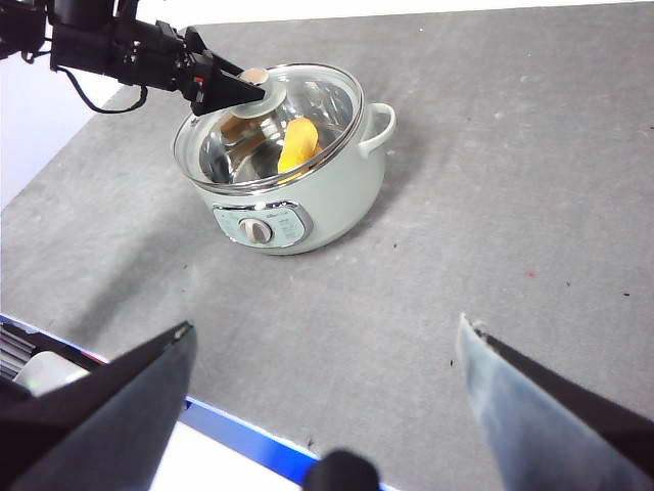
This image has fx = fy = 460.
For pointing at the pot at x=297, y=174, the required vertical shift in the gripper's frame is down.
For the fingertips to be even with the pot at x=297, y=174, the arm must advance 37.6 cm.
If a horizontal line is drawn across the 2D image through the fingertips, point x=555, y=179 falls above it.
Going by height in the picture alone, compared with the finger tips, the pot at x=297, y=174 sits higher.
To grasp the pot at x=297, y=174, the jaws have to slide left.
